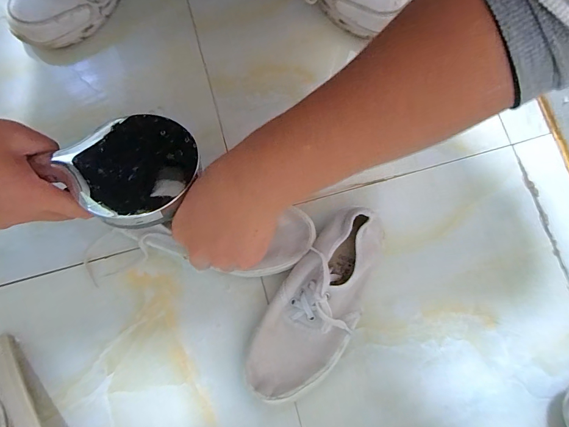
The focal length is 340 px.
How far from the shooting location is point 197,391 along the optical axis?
0.321m

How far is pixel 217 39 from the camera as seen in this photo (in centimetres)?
38.4

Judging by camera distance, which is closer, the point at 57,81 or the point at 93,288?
the point at 93,288

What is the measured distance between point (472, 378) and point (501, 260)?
121 mm

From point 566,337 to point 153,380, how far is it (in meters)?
0.406

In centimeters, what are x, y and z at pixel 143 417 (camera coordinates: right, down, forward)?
(-13.2, 19.0, 31.6)

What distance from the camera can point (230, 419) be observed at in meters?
0.315

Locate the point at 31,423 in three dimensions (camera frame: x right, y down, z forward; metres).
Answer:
(-0.209, 0.173, 0.280)

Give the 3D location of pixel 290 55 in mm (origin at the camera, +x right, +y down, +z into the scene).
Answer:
(7, -179, 383)

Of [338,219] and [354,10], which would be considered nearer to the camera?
[338,219]

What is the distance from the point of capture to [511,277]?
347 millimetres

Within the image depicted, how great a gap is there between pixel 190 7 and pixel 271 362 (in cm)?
39.5

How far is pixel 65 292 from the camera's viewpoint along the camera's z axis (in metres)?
0.336

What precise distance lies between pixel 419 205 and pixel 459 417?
205mm

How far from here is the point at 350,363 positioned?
33.1 centimetres

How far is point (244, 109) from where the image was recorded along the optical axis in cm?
36.8

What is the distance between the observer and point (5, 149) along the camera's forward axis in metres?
0.239

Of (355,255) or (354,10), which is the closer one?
(355,255)

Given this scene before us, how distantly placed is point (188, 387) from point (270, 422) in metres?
0.084

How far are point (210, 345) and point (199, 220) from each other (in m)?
0.149

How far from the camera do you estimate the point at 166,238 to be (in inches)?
12.59
